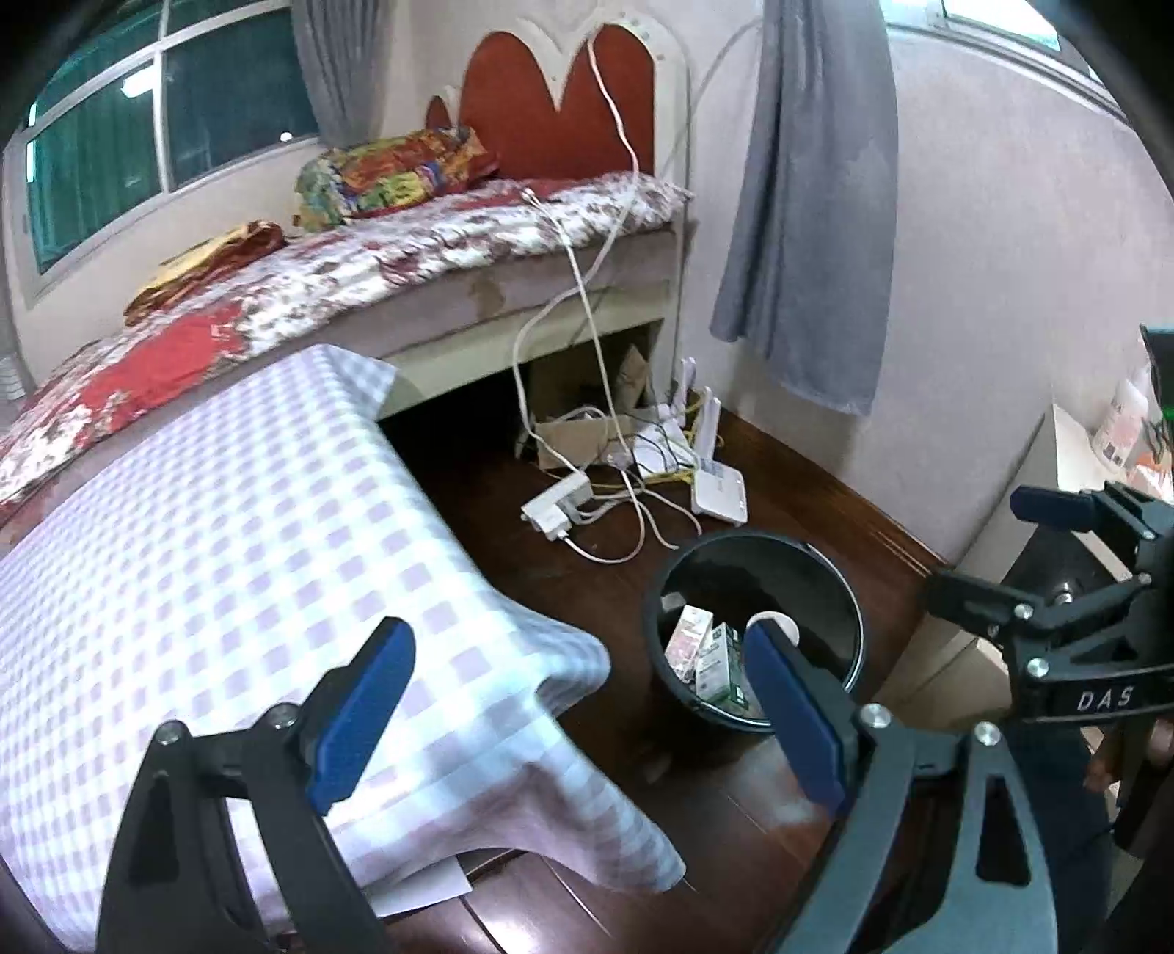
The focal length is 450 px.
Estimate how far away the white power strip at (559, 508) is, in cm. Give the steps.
Actual size ≈ 13.4 cm
Endpoints: (533, 526), (592, 487)
Size in the image = √((592 − 533)² + (526 − 487)²) = 71 px
Depth = focal length × actual size ÷ size in the image = 450 × 13.4 ÷ 71 = 84.9 cm
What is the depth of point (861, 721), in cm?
6.6
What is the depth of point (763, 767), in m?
0.50
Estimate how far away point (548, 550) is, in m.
0.79
